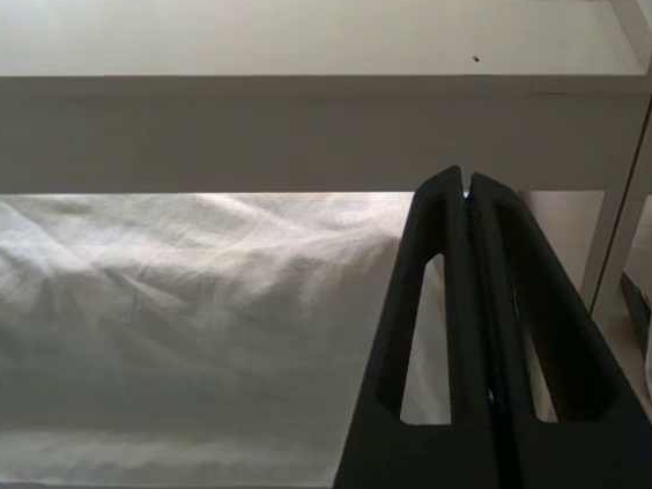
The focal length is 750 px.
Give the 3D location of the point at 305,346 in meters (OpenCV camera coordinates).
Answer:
(-0.019, 0.105, 0.796)

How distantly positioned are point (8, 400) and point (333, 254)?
15.75 inches

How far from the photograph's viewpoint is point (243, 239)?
80.8 cm

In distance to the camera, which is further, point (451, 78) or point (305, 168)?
point (305, 168)

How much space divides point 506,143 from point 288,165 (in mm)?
149

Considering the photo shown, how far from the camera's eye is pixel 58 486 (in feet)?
2.862

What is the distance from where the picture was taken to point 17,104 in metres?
0.491

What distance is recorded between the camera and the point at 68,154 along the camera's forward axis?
1.704ft

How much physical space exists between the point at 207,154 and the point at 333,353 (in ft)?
1.121

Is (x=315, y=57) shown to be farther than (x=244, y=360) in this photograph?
No

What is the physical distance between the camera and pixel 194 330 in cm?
80.7

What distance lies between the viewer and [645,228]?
0.807 metres

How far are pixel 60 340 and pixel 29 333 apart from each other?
34 millimetres

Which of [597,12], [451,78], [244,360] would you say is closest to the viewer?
[451,78]

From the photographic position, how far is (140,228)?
82.6 centimetres

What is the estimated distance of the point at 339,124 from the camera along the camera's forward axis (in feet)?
1.608

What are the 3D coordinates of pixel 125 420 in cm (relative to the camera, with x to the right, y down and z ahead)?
(-21.7, 19.2, 85.4)

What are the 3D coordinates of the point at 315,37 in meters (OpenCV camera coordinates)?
(-0.006, -0.137, 0.499)

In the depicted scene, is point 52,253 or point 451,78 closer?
point 451,78

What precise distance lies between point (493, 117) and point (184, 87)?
0.196 metres

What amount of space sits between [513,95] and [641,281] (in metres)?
0.483

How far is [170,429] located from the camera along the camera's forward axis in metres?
0.848

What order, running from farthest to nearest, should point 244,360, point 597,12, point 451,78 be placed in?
1. point 244,360
2. point 597,12
3. point 451,78
